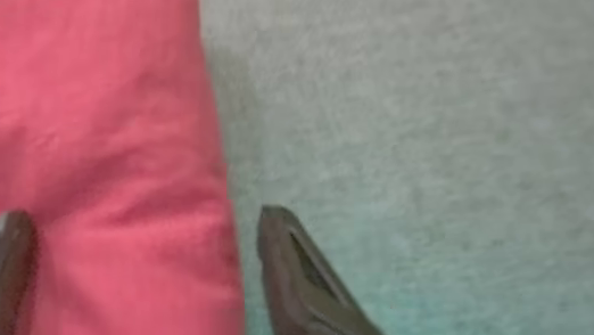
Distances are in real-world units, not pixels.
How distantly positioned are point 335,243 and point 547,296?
38 mm

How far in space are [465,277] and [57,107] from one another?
8.6cm

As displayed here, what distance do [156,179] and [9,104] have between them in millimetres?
37

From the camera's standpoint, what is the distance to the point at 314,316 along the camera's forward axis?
84 mm

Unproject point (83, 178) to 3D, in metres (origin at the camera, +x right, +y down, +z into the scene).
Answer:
(-0.042, 0.002, 0.108)

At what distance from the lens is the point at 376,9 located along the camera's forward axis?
16.4 cm

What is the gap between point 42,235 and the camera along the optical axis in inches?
4.12

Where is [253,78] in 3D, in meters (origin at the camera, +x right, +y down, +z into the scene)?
(-0.011, -0.022, 0.144)

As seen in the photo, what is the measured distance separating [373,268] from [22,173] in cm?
7.3

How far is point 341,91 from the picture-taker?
143 mm

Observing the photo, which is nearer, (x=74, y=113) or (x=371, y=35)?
(x=74, y=113)

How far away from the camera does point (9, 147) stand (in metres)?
0.108

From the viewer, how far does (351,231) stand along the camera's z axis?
0.120 metres

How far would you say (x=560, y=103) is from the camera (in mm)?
145

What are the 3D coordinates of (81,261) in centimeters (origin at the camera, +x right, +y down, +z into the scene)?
(-4.0, 1.8, 10.0)

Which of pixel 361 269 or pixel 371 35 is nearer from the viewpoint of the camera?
pixel 361 269

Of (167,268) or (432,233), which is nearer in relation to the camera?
(167,268)

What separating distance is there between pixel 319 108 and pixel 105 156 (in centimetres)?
5.4

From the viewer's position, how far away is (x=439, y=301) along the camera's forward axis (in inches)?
4.47

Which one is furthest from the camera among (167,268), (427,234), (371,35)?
(371,35)

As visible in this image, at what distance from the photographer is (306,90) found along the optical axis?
0.143 m

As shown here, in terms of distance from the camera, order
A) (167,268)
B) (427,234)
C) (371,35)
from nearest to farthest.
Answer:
(167,268) < (427,234) < (371,35)
